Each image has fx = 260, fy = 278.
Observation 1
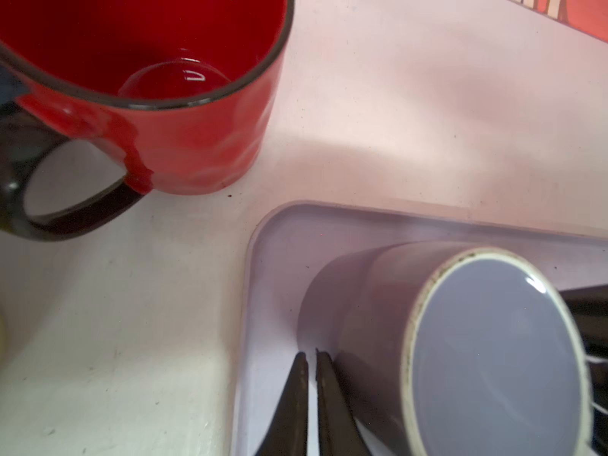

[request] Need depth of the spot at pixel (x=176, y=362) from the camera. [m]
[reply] Approximately 0.131m.
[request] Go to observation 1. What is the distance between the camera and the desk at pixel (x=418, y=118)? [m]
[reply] Approximately 0.200m.
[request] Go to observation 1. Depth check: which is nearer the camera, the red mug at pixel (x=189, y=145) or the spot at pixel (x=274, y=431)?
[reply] The spot at pixel (x=274, y=431).
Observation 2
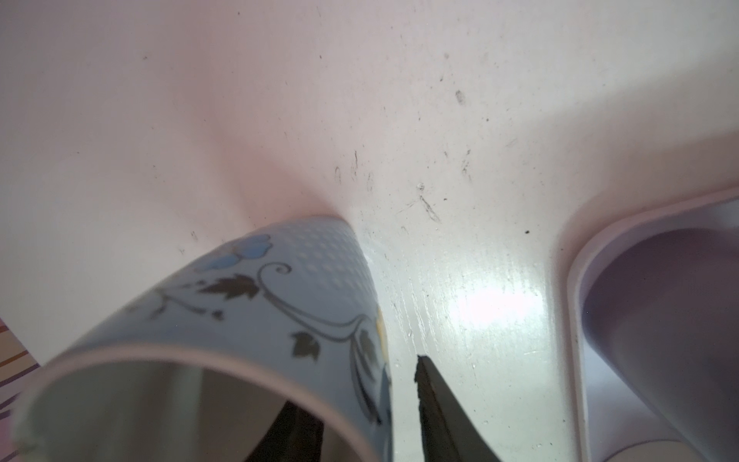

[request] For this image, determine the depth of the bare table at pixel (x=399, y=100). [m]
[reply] Approximately 0.124m.
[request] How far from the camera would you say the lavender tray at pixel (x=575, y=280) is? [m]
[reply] Approximately 0.143m.
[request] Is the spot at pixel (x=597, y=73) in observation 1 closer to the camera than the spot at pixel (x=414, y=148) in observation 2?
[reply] No.
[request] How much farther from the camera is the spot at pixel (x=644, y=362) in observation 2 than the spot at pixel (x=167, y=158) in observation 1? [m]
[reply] 0.024m.
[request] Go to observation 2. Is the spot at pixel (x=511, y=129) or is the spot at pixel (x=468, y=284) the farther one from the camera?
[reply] The spot at pixel (x=468, y=284).
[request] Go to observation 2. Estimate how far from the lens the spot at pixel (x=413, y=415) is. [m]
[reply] Approximately 0.188m.
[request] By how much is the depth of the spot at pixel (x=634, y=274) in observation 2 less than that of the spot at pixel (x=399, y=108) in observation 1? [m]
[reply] 0.069m.
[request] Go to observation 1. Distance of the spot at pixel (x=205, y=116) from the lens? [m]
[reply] Approximately 0.075m.
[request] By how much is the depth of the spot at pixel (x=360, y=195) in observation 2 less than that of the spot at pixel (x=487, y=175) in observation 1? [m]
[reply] 0.068m.
